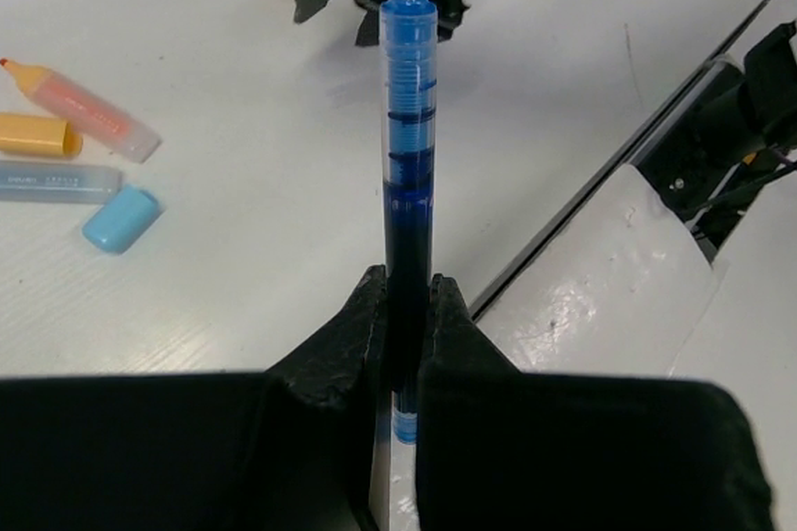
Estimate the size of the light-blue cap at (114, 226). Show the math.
Physical size ≈ 4.4 cm
Edge pixels: (95, 246), (149, 192)
Size in pixels = √((149 - 95)² + (246 - 192)²) = 76 px
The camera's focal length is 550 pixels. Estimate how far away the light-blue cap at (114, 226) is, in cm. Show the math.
Distance from the camera = focal length · physical size / size in pixels = 550 · 4.4 / 76 = 31.8 cm
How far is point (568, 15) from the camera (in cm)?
52.6
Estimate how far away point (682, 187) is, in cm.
50.3
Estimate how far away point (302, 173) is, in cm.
39.4
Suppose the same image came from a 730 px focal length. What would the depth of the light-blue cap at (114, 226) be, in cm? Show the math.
Distance from the camera = focal length · physical size / size in pixels = 730 · 4.4 / 76 = 42.3 cm
